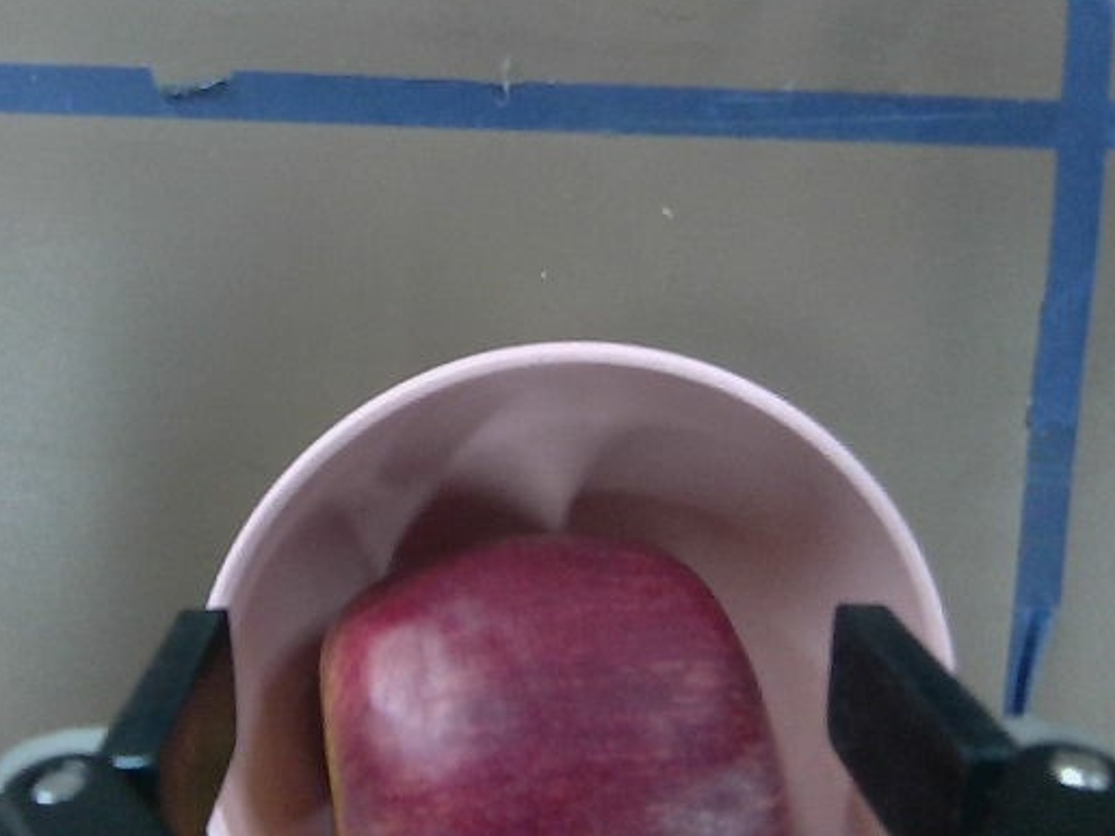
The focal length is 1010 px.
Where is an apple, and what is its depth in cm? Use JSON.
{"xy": [551, 746], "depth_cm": 14.7}
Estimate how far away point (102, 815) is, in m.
0.097
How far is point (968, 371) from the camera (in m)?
0.209
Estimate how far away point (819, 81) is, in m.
0.204
